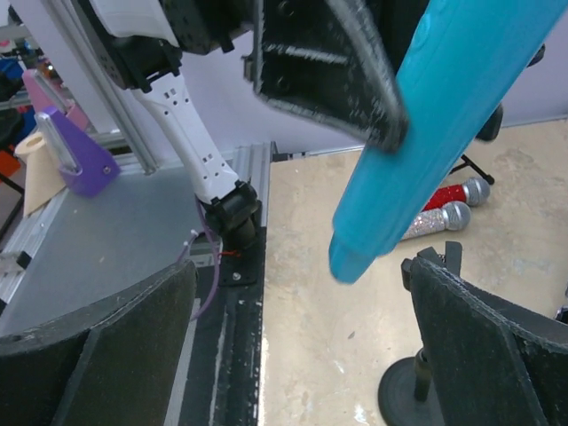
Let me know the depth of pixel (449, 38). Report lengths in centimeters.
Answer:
Approx. 10.9cm
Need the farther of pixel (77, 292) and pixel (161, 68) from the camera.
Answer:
Pixel (77, 292)
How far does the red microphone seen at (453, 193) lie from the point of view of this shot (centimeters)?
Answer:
Approx. 66.8cm
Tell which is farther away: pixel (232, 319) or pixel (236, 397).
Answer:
Pixel (232, 319)
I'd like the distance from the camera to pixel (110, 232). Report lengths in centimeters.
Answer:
Approx. 83.7cm
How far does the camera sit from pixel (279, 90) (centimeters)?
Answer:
Approx. 16.8cm
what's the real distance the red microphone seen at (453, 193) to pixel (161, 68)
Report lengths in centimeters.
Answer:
Approx. 51.1cm
